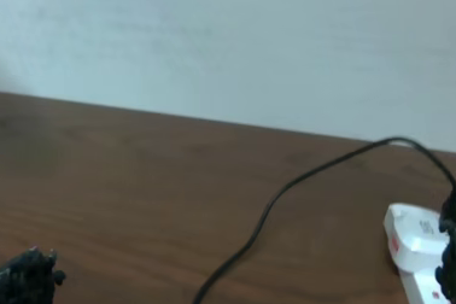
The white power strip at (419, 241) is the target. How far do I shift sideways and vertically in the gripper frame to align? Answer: 15.4cm right; 14.5cm down
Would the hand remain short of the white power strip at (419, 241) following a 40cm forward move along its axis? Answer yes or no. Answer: no
